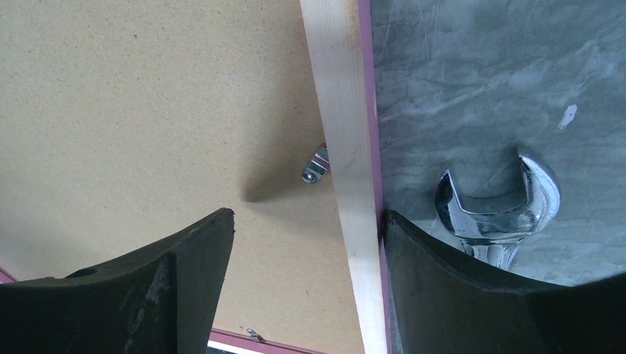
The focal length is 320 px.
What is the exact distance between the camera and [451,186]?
12.4 cm

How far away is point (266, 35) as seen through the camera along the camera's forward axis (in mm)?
112

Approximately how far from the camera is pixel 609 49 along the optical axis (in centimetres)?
8.8

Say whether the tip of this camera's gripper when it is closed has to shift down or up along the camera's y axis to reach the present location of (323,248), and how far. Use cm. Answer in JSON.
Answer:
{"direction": "down", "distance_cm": 2.2}

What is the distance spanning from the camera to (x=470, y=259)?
0.09m

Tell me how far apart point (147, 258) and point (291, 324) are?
0.639ft

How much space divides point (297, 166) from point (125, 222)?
15.5 centimetres

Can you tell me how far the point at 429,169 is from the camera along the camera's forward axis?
0.13 m

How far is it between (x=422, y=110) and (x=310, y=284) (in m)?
0.14

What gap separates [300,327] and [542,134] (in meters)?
0.22

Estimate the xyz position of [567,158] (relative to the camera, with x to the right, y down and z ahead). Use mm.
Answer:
(87, -6, 111)

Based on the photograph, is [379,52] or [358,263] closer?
[379,52]

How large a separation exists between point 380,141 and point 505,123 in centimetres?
4.4

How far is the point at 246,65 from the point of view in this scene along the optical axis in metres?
0.12

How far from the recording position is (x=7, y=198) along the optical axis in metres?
0.25

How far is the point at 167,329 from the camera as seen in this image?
0.09 metres

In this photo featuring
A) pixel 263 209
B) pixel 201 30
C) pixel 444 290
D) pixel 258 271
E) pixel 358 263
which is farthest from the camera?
pixel 258 271

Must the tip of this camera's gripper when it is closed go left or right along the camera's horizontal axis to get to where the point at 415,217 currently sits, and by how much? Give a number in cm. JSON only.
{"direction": "right", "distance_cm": 5.1}

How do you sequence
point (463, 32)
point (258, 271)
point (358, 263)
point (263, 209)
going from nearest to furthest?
point (463, 32)
point (358, 263)
point (263, 209)
point (258, 271)

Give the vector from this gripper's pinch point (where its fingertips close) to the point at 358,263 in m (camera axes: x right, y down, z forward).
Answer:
(0.024, 0.023, 0.002)

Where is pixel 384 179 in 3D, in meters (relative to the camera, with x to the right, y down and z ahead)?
(0.029, 0.002, 0.139)

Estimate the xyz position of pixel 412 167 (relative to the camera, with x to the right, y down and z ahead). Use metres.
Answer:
(0.038, -0.003, 0.131)

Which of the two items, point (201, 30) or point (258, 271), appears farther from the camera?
point (258, 271)

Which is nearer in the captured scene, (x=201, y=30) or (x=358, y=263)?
(x=201, y=30)

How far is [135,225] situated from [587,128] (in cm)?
25.3

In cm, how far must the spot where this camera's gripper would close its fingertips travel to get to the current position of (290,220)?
2.5

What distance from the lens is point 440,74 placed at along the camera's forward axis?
10.5 centimetres
